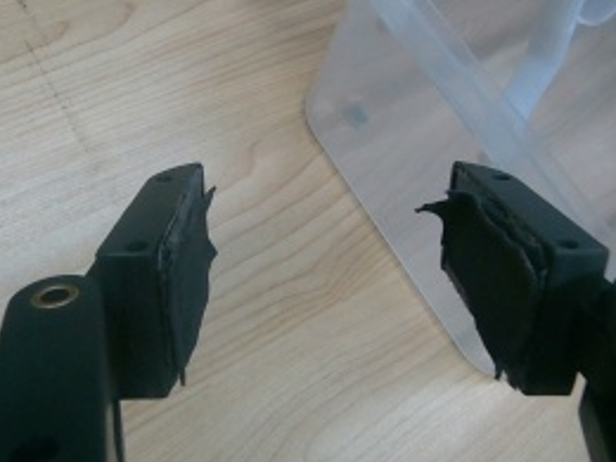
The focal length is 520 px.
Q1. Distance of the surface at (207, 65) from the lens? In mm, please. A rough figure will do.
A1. 254 millimeters

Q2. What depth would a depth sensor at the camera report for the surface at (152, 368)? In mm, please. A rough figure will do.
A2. 81 millimeters

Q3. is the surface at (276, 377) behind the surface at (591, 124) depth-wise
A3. No

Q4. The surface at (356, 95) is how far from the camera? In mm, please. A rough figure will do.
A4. 216 millimeters

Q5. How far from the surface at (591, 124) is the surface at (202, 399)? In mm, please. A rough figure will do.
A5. 272 millimeters

